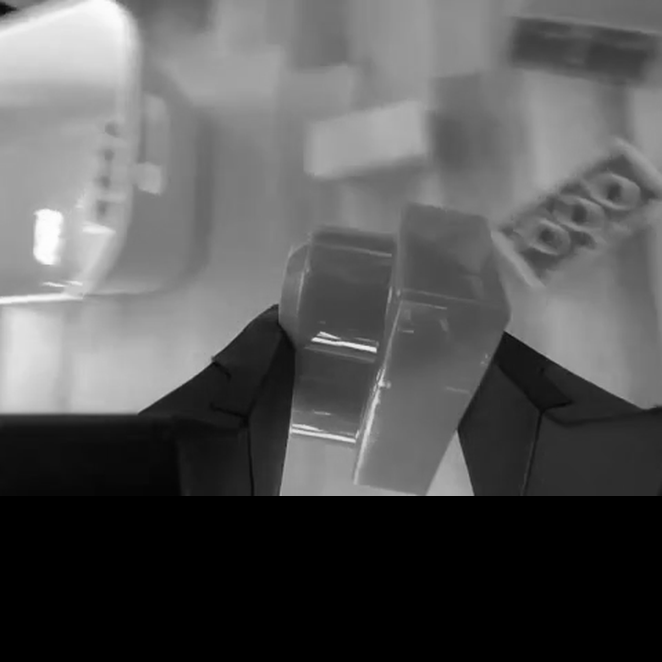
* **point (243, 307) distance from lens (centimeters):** 24
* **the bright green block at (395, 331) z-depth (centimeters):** 8
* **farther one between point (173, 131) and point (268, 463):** point (173, 131)
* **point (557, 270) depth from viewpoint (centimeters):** 18
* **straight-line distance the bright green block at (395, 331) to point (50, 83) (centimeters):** 28
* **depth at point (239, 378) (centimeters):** 7
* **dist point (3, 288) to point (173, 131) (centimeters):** 18
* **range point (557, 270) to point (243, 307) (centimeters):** 15
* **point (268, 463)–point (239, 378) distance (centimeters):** 2
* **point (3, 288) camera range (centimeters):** 29
